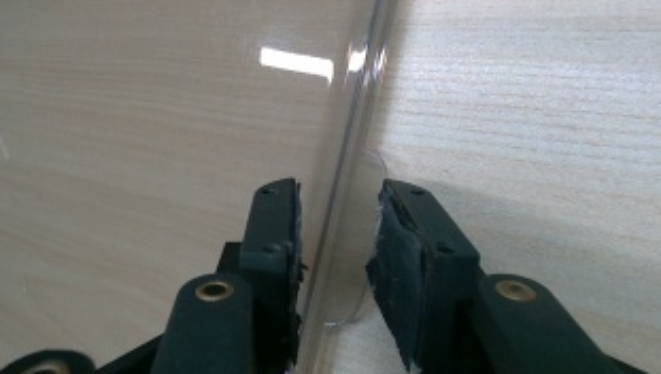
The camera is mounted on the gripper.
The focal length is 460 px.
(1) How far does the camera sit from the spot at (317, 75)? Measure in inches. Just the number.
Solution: 5.2
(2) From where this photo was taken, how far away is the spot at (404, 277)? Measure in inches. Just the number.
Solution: 3.1
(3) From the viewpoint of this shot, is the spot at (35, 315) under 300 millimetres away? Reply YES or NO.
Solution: YES
